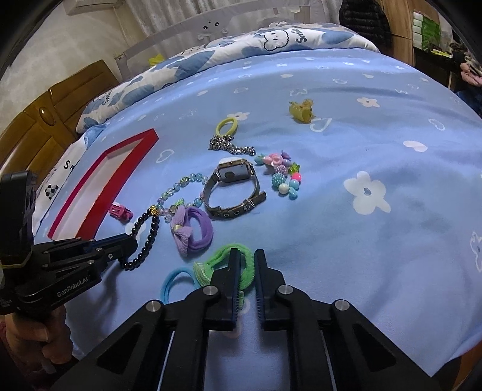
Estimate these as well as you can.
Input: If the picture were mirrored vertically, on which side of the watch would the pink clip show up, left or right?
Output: left
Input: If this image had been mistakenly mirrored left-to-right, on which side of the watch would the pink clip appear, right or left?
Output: right
